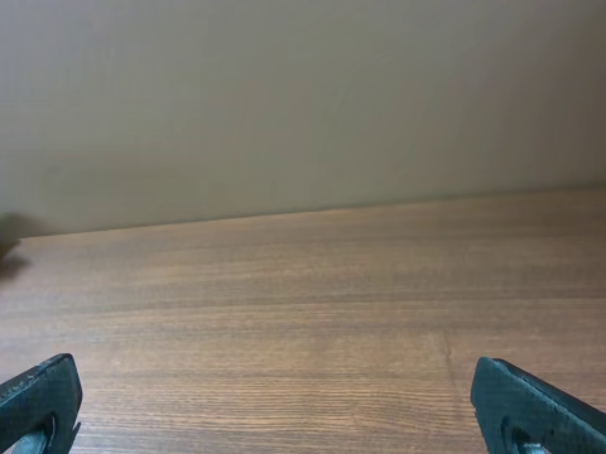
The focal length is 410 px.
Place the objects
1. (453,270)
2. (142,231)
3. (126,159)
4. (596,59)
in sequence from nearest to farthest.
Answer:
1. (453,270)
2. (596,59)
3. (126,159)
4. (142,231)

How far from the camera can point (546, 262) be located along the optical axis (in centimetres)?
43.9

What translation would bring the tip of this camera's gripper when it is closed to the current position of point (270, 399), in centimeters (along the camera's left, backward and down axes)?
(2.1, -22.8, 10.2)

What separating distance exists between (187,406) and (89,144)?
1.490ft

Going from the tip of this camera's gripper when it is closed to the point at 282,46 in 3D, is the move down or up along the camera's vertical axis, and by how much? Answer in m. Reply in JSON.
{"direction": "up", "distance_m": 0.267}

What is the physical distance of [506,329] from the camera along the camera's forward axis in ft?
1.178

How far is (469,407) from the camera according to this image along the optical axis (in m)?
0.295

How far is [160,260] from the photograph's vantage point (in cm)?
55.8

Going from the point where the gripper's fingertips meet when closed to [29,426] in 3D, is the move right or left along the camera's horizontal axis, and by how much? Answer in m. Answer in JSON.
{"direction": "left", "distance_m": 0.046}

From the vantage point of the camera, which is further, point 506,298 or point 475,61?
point 475,61

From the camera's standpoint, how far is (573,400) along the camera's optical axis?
0.240 feet

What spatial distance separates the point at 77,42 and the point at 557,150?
666 mm

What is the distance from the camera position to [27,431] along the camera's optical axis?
7.2 centimetres

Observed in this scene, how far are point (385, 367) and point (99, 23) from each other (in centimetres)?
53.8

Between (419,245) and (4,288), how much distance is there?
0.561 meters

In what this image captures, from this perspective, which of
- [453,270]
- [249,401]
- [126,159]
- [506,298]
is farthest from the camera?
[126,159]

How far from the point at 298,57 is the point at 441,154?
0.238 m

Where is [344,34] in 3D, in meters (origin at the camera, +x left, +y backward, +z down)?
(-0.051, -0.511, -0.240)

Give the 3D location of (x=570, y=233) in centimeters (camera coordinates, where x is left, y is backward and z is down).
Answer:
(-30.8, -48.4, 0.8)

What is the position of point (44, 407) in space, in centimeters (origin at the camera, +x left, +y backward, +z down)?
(5.1, -7.8, 3.6)

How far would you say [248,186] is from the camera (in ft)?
2.048

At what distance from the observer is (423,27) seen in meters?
0.502

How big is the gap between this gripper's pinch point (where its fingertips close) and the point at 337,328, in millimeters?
301

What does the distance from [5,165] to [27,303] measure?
0.268 meters

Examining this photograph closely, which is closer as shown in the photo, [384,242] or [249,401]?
[249,401]

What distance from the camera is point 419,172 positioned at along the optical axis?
1.961 feet

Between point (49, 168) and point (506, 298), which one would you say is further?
point (49, 168)
